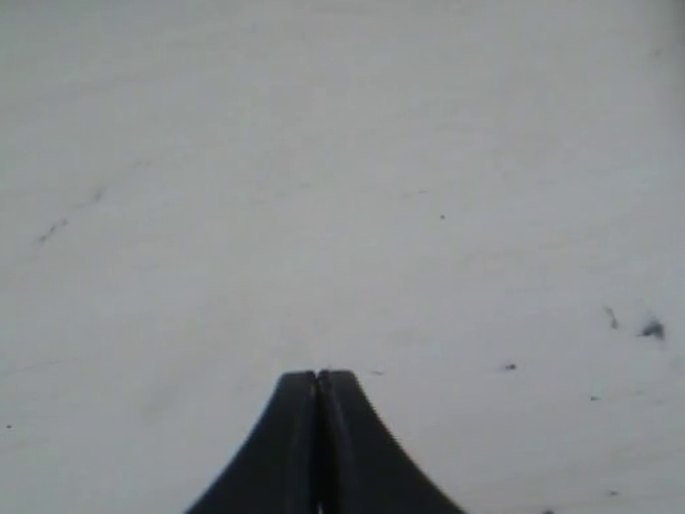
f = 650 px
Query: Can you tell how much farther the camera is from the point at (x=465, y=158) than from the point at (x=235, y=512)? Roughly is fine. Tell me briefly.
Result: Around 8 inches deeper.
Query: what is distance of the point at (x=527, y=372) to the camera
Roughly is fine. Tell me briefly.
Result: About 9 inches from the camera.
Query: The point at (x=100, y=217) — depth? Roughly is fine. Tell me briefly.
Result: Approximately 11 inches.
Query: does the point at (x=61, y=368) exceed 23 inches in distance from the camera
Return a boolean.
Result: False
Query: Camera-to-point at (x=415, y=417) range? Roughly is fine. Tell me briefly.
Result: Roughly 9 inches from the viewpoint.
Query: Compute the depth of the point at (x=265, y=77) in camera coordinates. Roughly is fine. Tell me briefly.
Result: Roughly 12 inches.
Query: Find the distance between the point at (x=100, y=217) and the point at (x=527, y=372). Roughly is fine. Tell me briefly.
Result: ~7 inches
